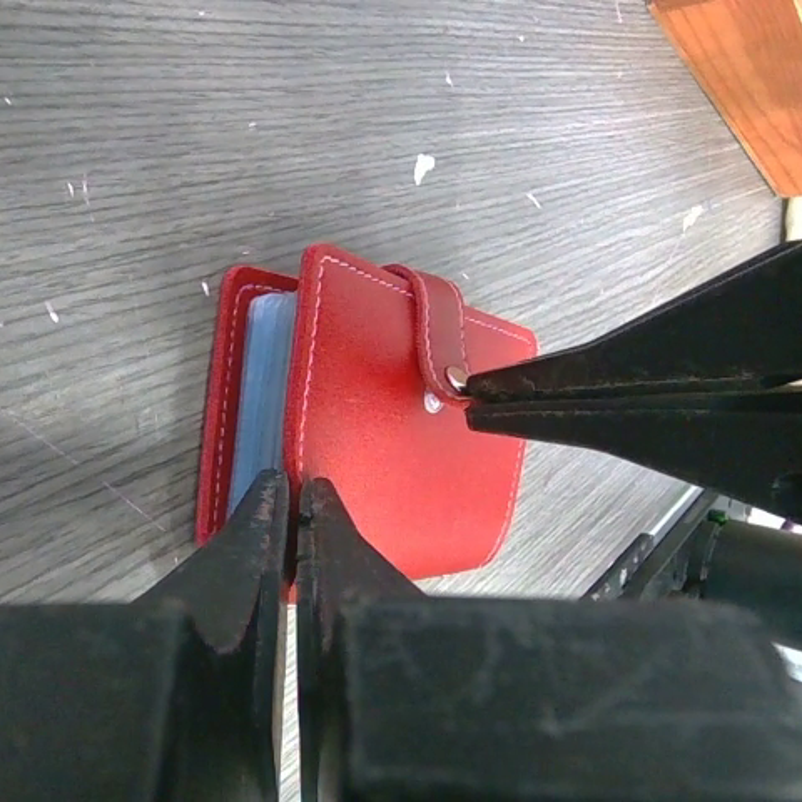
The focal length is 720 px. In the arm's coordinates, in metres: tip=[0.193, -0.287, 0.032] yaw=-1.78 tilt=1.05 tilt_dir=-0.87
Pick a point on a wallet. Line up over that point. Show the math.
Wallet: at (391, 341)
Where the gripper would land: (226, 478)
Offset right in the picture ≈ 0.028 m
Offset up in the picture ≈ 0.031 m
Picture right, in the arm's axes = (cos(yaw), sin(yaw)) = (cos(-1.78), sin(-1.78)) = (-0.208, -0.978)
Picture up, in the arm's axes = (-sin(yaw), cos(yaw)) = (0.978, -0.208)
Move = offset right · picture right + offset up · picture up = 0.028 · (-0.208, -0.978) + 0.031 · (0.978, -0.208) = (0.024, -0.034) m
New position = tip + move = (0.193, -0.287) + (0.024, -0.034) = (0.217, -0.321) m
Distance to move = √(0.024² + (-0.034)²) = 0.042 m
Lined up before the move (within 0.02 m)? 0.042 ≥ 0.02, so no
